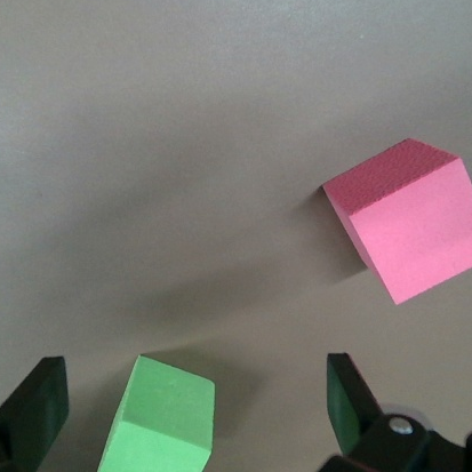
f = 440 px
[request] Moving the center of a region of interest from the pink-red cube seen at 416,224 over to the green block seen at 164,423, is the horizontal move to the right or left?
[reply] left
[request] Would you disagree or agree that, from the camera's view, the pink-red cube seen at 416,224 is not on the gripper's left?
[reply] agree
